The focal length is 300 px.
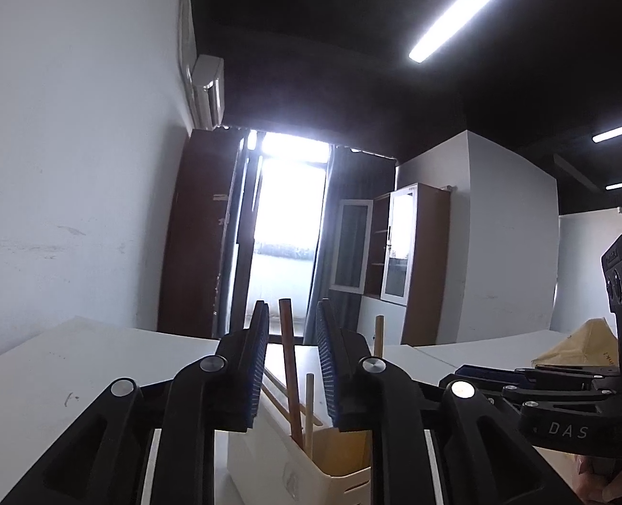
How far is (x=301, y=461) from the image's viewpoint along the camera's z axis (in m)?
0.144

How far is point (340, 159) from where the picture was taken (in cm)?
307.3

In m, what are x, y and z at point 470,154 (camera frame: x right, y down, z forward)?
(1.337, -0.787, 2.083)

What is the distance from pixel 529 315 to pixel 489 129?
183.4cm

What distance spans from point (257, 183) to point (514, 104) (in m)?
2.765

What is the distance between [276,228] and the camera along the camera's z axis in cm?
310.6

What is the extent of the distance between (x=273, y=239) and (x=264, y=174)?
0.721m

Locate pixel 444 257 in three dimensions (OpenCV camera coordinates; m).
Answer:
(1.110, 0.051, 2.262)

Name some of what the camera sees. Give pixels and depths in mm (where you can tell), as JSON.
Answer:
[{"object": "white bench", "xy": [24, 392]}, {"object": "cream utensil holder", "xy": [311, 474], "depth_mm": 134}, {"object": "dark brown chopstick", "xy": [290, 368]}]

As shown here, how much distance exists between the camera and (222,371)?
0.253 feet

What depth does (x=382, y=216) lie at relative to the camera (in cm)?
274.6

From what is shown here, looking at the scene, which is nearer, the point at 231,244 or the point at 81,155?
the point at 81,155

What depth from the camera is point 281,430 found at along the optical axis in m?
0.171

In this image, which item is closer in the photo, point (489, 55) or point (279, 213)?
point (489, 55)

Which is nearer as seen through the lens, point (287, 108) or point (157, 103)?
point (157, 103)

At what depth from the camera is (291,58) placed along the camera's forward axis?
208.5 centimetres

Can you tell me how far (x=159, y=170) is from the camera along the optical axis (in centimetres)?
150.6

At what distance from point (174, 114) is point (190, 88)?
260mm
